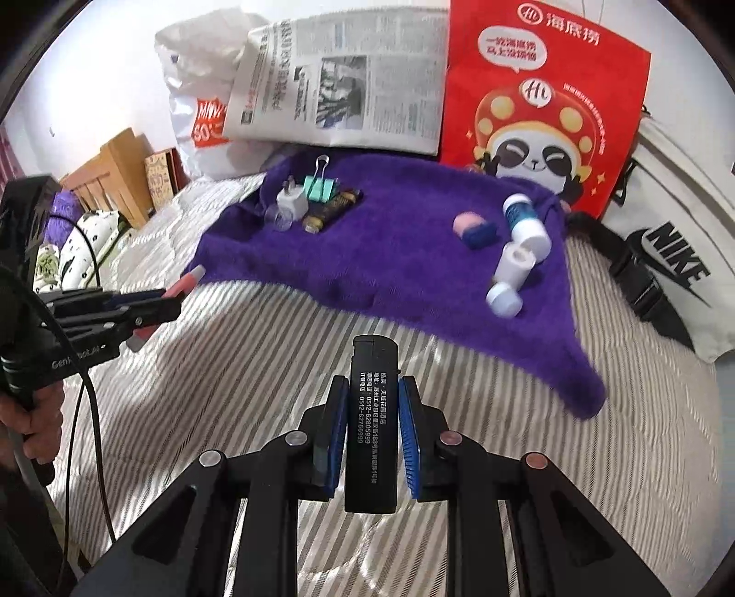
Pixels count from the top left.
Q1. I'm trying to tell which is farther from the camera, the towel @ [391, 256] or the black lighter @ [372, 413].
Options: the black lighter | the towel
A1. the towel

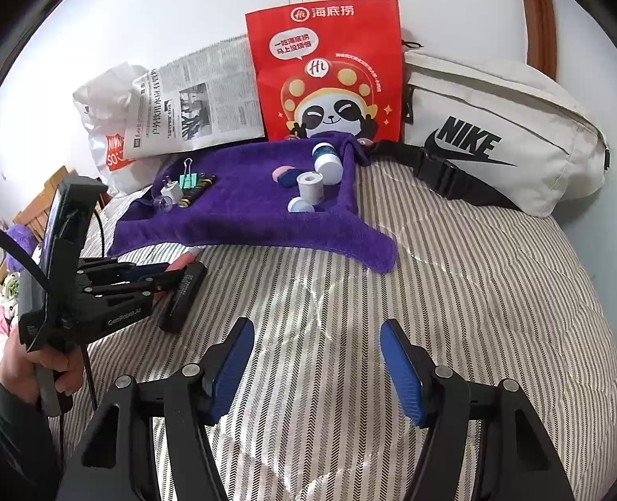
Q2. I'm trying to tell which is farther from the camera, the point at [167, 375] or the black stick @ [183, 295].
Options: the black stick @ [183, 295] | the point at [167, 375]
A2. the black stick @ [183, 295]

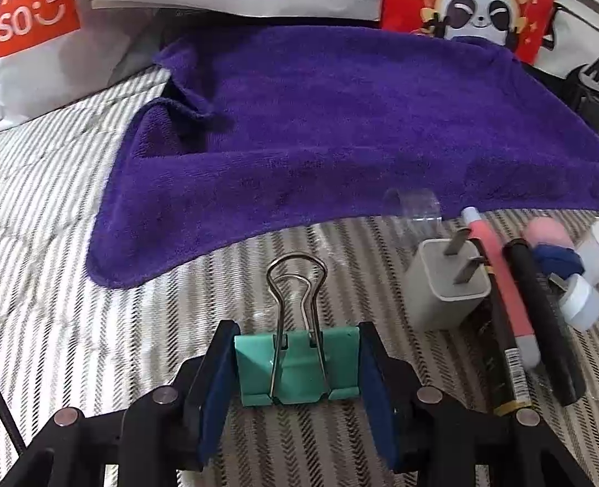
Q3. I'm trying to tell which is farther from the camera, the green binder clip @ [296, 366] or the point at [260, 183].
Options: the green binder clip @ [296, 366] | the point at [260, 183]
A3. the point at [260, 183]

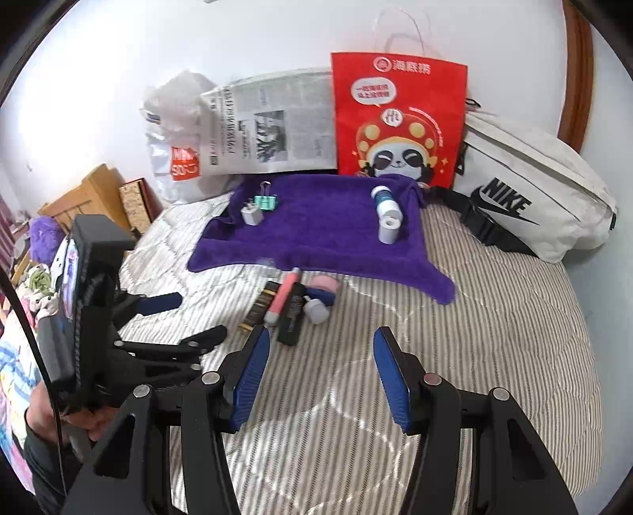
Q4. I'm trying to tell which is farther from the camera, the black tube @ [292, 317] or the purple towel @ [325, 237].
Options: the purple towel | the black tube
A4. the purple towel

